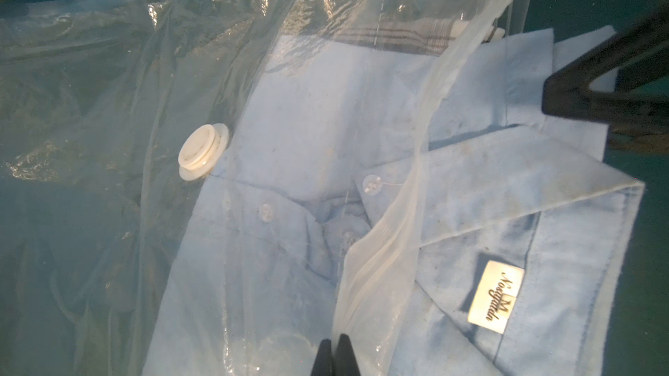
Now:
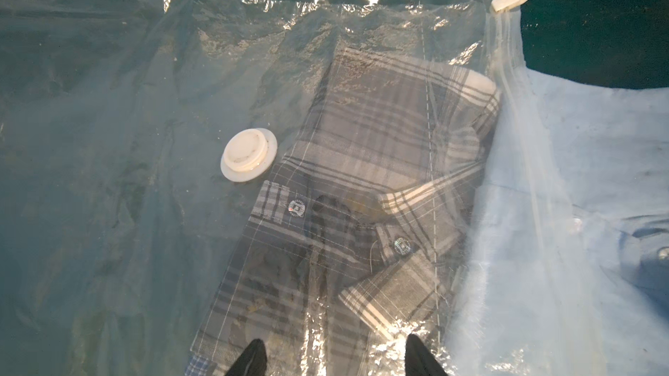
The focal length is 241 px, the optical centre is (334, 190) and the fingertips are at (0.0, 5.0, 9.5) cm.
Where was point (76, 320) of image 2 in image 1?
[91, 313]
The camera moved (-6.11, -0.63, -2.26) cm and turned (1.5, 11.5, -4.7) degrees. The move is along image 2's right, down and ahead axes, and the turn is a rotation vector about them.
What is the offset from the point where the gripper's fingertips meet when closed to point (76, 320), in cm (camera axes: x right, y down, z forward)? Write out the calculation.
In image 1: (91, 313)
Lens distortion: small
Without the rotation = (91, 313) rotated by (-1.5, -11.5, 4.7) degrees = (-53, 330)
Parallax in x = -53 - 76 = -129 px
Pixels from centre = -53 - 334 = -387 px
Depth = (focal length * move right - pixels from centre * move ahead) / parallax = (241 * (-6.11) - (-387) * (-2.26)) / (-129) = (-1472.51 - 874.62) / (-129) = -2347.13 / (-129) = 18.2 cm
Right of the camera ~ -19.6 cm
Down from the camera ~ 9.3 cm
Offset = (right, down, depth) - fingertips = (-19.6, 9.3, 18.2) - (0.0, 5.0, 9.5) = (-19.6, 4.3, 8.7) cm
Between the fingers? no
